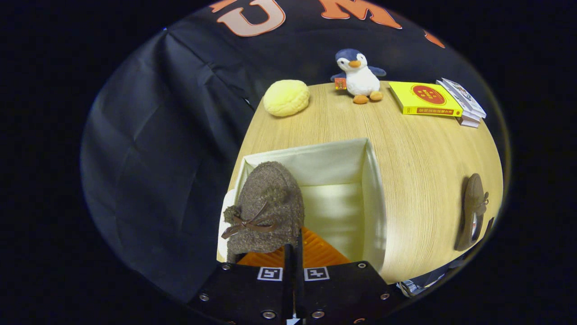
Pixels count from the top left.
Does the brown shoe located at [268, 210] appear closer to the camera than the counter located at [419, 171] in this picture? Yes.
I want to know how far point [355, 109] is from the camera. 426 millimetres.
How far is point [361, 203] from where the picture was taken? 273 millimetres.
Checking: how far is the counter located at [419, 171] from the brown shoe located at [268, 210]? 367 millimetres.
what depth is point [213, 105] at 781 millimetres.
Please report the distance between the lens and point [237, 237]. 107 millimetres.
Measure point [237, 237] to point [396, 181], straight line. 345 millimetres.
